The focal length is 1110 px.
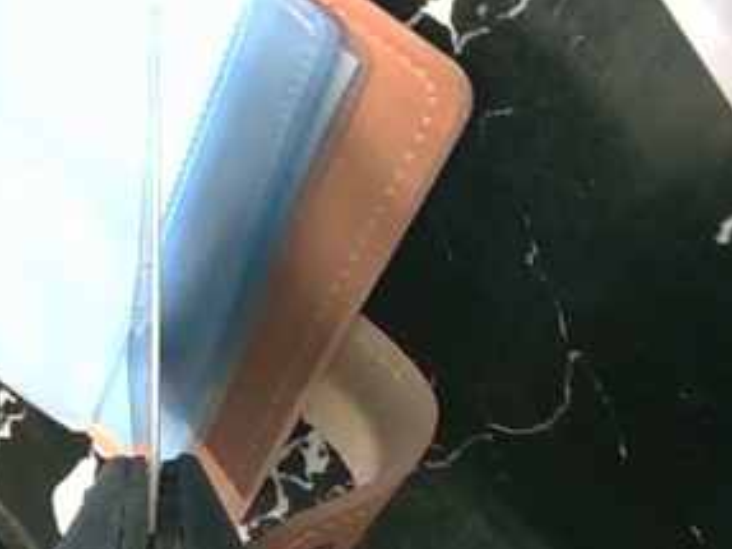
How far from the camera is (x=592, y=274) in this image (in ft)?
0.47

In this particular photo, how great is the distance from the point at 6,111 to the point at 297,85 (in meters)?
0.06

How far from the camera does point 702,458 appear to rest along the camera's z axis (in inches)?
5.54

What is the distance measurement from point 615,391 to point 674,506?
0.052ft

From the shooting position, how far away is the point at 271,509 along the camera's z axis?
18.4 centimetres

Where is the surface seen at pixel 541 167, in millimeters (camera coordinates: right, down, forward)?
(21, -13, 142)

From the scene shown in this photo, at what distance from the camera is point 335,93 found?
142mm

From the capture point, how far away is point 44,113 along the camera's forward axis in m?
0.17

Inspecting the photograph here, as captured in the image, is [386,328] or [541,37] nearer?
[541,37]

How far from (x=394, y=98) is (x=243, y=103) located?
2.1 centimetres

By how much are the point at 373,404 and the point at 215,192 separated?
1.47 inches

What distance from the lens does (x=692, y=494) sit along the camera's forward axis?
14.3cm

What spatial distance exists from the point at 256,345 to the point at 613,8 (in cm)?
6.6

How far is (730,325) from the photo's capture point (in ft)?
0.44

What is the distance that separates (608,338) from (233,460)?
0.06 m

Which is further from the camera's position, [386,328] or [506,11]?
[386,328]

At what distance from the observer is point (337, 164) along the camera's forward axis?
14.7cm

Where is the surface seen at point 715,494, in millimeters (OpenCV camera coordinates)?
(41, 27, 141)

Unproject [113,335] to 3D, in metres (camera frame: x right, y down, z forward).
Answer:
(-0.041, 0.010, 0.176)

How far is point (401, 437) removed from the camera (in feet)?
0.52
